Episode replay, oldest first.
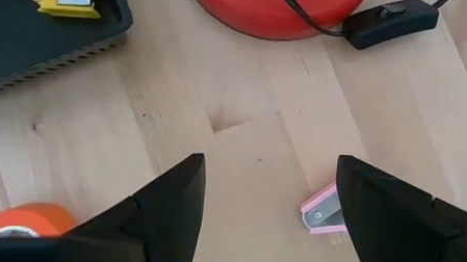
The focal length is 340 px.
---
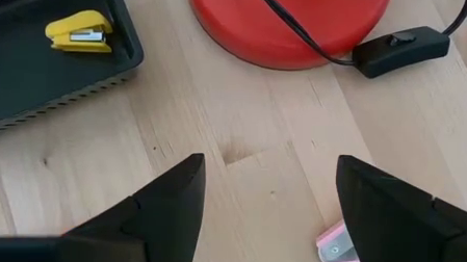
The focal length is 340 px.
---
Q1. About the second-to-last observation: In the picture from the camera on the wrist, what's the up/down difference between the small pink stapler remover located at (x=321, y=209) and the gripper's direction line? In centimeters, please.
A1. down by 8.4 cm

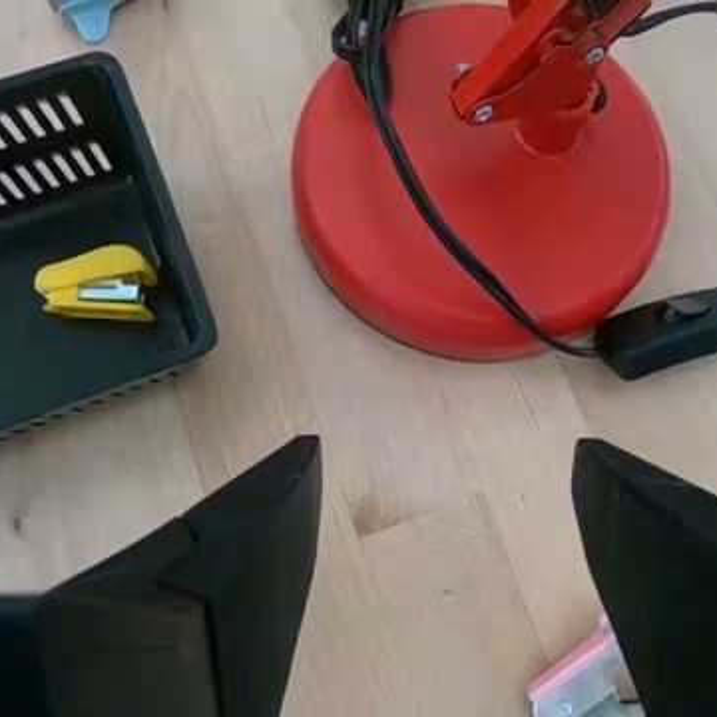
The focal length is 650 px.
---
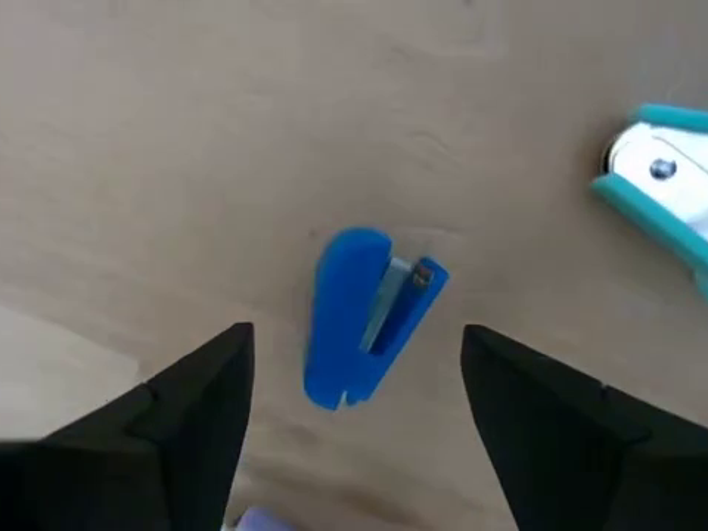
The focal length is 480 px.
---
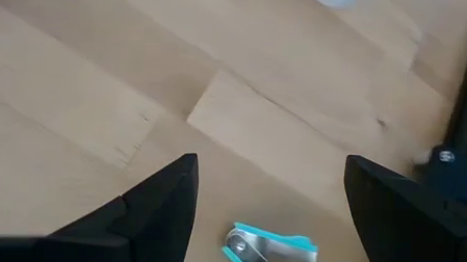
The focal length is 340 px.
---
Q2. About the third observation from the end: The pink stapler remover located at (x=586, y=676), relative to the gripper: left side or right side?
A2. right

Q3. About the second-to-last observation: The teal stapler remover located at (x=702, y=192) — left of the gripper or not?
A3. no

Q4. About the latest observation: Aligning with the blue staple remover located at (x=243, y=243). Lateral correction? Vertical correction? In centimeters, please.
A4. left by 1.0 cm, down by 8.9 cm

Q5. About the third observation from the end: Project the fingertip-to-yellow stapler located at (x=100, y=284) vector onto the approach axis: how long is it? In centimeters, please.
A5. about 13.1 cm

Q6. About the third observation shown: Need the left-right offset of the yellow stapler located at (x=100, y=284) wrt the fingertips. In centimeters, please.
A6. left by 11.6 cm

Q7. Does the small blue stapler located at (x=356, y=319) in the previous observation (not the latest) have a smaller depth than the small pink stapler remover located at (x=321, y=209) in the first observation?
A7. yes

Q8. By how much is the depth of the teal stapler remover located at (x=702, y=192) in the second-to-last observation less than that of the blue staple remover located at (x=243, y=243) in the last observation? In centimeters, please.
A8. 10.7 cm

